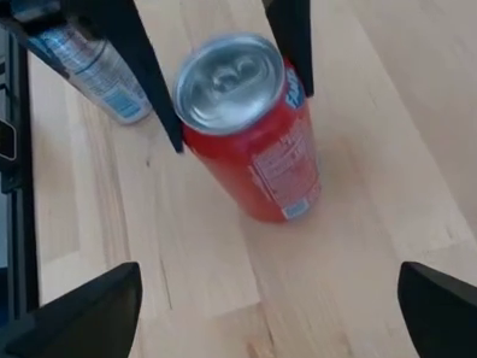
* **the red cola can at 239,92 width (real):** 6.0 centimetres
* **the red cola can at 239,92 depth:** 17.8 centimetres
